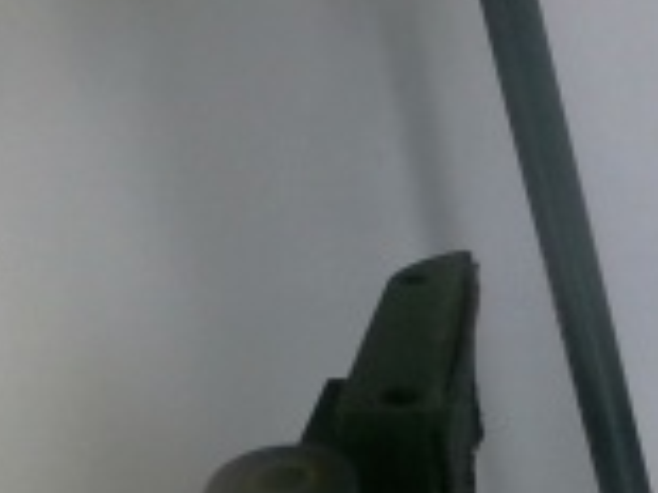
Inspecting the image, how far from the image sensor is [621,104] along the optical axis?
0.624ft

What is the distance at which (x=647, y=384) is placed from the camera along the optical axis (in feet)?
0.557

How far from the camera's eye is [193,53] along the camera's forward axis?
0.222 metres

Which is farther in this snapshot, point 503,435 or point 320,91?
point 320,91

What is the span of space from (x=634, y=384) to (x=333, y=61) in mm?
97

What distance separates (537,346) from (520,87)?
7.3cm

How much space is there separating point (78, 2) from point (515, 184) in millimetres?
114

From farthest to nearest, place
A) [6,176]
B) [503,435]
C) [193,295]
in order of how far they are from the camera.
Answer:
1. [6,176]
2. [193,295]
3. [503,435]

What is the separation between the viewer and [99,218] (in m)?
0.213

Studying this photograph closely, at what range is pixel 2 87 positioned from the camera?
9.12 inches

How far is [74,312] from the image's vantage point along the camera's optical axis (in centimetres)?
20.7

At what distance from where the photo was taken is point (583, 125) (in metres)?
0.191

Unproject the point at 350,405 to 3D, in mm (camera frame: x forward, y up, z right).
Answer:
(76, -13, 2)

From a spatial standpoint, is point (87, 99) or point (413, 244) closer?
point (413, 244)

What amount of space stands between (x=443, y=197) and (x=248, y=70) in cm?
5.5

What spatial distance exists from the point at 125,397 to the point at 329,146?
6.6cm

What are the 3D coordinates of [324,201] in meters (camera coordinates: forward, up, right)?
(0.200, 0.009, 0.000)

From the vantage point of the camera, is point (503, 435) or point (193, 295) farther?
point (193, 295)

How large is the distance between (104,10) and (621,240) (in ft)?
0.434

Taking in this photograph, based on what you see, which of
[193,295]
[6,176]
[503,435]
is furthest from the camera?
[6,176]

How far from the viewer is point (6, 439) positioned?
201mm

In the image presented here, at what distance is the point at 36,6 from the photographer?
0.237m

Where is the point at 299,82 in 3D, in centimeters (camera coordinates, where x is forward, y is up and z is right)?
(21.2, 3.6, -0.5)
